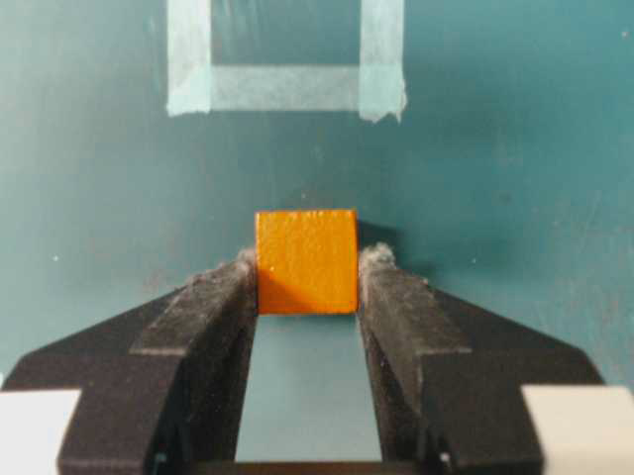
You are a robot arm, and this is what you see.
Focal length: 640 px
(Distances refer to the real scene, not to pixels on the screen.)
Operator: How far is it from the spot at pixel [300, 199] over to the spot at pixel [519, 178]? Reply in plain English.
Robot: The spot at pixel [519, 178] lies at a distance from the spot at pixel [300, 199] of about 6.2 centimeters.
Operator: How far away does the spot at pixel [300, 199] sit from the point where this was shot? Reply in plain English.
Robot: Seen from the camera, the spot at pixel [300, 199] lies at a depth of 18.0 centimeters.
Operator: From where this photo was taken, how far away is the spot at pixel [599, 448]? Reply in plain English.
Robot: The camera is separated from the spot at pixel [599, 448] by 7.5 centimeters.
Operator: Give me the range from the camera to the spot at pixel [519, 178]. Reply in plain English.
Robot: Looking through the camera, the spot at pixel [519, 178] is about 18.1 centimeters away.
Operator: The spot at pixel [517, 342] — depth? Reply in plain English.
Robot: As far as I can tell, the spot at pixel [517, 342] is 9.5 centimeters from the camera.
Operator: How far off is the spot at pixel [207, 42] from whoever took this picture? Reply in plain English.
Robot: The distance from the camera to the spot at pixel [207, 42] is 17.6 centimeters.
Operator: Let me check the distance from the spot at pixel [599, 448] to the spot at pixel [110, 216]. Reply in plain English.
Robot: The spot at pixel [599, 448] and the spot at pixel [110, 216] are 14.1 centimeters apart.
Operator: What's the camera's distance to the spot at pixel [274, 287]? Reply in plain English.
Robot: The picture puts the spot at pixel [274, 287] at a depth of 15.9 centimeters.
